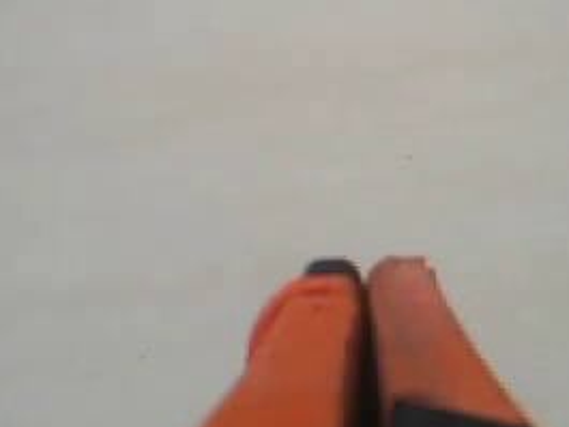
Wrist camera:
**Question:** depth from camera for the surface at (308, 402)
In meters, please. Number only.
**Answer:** 0.088

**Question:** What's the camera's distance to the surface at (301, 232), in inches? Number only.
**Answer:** 17.4

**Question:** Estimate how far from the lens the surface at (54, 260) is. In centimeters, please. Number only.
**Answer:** 44.4

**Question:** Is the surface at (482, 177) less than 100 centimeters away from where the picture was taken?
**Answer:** yep

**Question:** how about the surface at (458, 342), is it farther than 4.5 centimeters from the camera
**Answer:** yep

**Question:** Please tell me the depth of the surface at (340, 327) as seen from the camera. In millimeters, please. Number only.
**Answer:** 100

